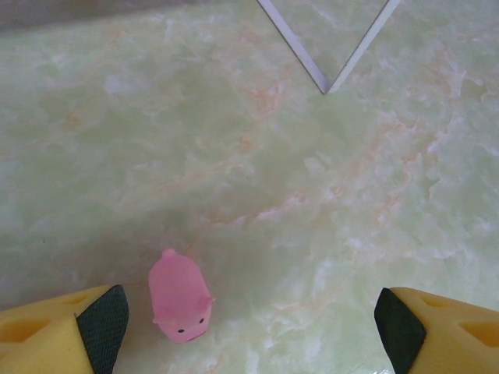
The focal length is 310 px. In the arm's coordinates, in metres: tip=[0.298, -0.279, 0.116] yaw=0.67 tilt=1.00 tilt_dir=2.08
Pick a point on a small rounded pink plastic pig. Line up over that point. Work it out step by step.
Small rounded pink plastic pig: at (182, 300)
Going straight down, the gripper lands at: (214, 309)
Gap right in the picture ≈ -0.019 m
Gap up in the picture ≈ 0.001 m
Picture right, in the arm's axes = (cos(yaw), sin(yaw)) = (cos(0.67), sin(0.67)) = (0.784, 0.621)
Picture up, in the arm's axes = (-sin(yaw), cos(yaw)) = (-0.621, 0.784)
Move = gap right × picture right + gap up × picture up = -0.019 × (0.784, 0.621) + 0.001 × (-0.621, 0.784) = (-0.016, -0.011) m
Target = tip + move = (0.298, -0.279) + (-0.016, -0.011) = (0.282, -0.290) m
Length of the move = √((-0.016)² + (-0.011)²) = 0.019 m
Lined up already (within 0.02 m)? 0.019 < 0.02, so yes
